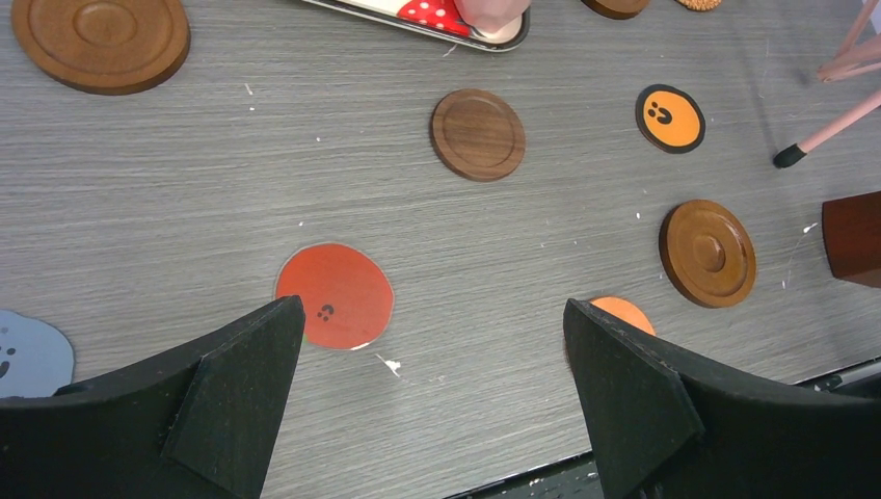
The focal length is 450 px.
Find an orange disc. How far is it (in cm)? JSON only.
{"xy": [331, 276], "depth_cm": 33.6}
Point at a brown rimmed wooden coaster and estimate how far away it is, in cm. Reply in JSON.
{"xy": [708, 254], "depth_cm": 44.2}
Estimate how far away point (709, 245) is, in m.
0.445
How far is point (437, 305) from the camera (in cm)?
35.7
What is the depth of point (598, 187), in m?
0.431
